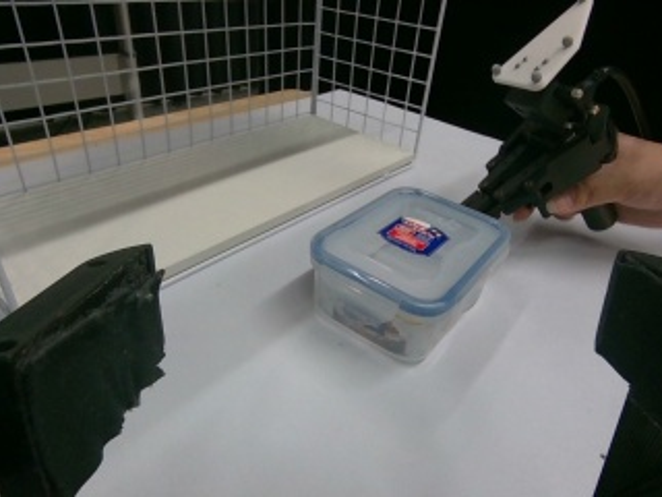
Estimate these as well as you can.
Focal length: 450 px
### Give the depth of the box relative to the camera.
25.2 centimetres

